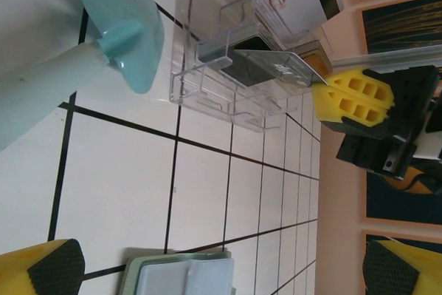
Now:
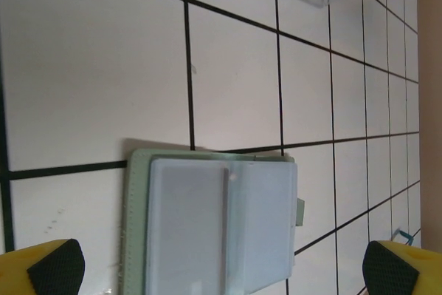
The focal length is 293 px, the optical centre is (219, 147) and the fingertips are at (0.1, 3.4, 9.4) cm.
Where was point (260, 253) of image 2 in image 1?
out of view
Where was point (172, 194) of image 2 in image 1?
[151, 293]
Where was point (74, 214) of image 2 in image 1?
out of view
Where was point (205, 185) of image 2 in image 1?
[172, 283]
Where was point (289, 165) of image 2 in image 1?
[229, 261]
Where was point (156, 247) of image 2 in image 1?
out of view
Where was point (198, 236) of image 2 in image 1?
out of view
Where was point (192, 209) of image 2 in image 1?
out of view
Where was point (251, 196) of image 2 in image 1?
[201, 288]
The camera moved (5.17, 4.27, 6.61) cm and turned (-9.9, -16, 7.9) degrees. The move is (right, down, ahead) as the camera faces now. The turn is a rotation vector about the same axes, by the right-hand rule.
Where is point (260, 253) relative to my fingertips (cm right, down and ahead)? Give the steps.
Same point in image 1: out of view, so can't triangulate
Depth by eye ≈ 21.5 cm
Right of the camera = (x − centre x) × depth ÷ focal length = (260 − 219) × 21.5 ÷ 293 = 3.0 cm
Down from the camera = (y − centre y) × depth ÷ focal length = (253 − 147) × 21.5 ÷ 293 = 7.8 cm
From the fingertips = (right, down, depth) − fingertips = (3.0, 7.8, 21.5) − (0.1, 3.4, 9.4) = (2.9, 4.4, 12.1) cm
Would closing now pinch that exact spot? no
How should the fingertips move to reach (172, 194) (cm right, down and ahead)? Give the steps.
Same point in image 1: (151, 293)
Lens distortion: small
Corrected for the turn = (151, 293) rotated by (9.9, 16, -7.9) degrees = (251, 234)
Disparity in x = 251 − 172 = 79 px
Pixels from centre = 251 − 219 = 32 px
Depth = (focal length × move right − pixels from centre × move ahead) ÷ disparity = (293 × 5.17 − 32 × 6.61) ÷ 79 = (1514.81 − 211.52) ÷ 79 = 1303.29 ÷ 79 = 16.5 cm
Right of the camera = (x − centre x) × depth ÷ focal length = (172 − 219) × 16.5 ÷ 293 = -2.6 cm
Down from the camera = (y − centre y) × depth ÷ focal length = (194 − 147) × 16.5 ÷ 293 = 2.6 cm
From the fingertips = (right, down, depth) − fingertips = (-2.6, 2.6, 16.5) − (0.1, 3.4, 9.4) = (-2.7, -0.8, 7.1) cm
Would closing now pinch that exact spot? no
